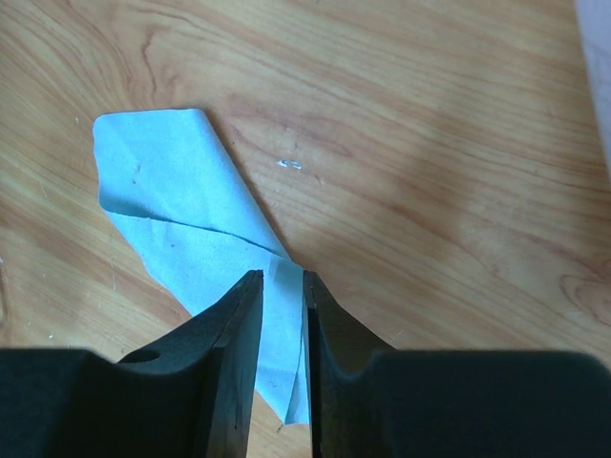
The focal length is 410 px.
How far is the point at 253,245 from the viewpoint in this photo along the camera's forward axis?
15.7 cm

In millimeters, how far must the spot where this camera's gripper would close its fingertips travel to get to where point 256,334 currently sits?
22

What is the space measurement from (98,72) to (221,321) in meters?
0.12

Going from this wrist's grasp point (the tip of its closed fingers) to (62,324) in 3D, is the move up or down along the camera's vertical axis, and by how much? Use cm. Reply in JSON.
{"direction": "down", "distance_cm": 3.1}

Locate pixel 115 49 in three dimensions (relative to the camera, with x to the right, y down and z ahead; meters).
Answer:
(-0.074, -0.070, 0.157)

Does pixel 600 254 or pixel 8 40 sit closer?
pixel 600 254

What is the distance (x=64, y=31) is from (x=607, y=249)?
211 millimetres

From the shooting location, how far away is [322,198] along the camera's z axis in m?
0.15

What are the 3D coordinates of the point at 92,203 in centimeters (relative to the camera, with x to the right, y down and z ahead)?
(-9.6, -1.1, 18.1)

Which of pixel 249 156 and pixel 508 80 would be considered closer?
pixel 508 80

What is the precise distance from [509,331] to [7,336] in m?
0.25

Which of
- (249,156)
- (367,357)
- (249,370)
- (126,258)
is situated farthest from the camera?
(126,258)

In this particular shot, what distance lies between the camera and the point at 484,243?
5.38 inches

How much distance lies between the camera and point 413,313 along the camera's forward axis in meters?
0.15

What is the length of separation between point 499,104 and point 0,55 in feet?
0.66

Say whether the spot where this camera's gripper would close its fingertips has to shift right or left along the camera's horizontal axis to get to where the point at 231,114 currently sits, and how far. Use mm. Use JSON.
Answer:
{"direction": "left", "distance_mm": 18}

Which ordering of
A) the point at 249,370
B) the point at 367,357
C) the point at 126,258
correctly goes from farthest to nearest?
the point at 126,258 > the point at 249,370 > the point at 367,357

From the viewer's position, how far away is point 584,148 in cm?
12.1

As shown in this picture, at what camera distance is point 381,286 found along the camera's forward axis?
15.2 centimetres

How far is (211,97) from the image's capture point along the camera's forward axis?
0.15m

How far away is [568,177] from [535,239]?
0.02m

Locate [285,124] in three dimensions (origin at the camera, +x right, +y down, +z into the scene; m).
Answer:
(-0.007, -0.037, 0.145)

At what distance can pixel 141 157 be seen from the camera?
16.6cm

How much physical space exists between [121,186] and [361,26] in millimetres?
114

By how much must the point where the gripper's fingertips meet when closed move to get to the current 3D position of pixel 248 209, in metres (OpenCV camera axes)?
(-0.013, -0.026, 0.006)

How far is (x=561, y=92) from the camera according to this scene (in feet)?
0.39
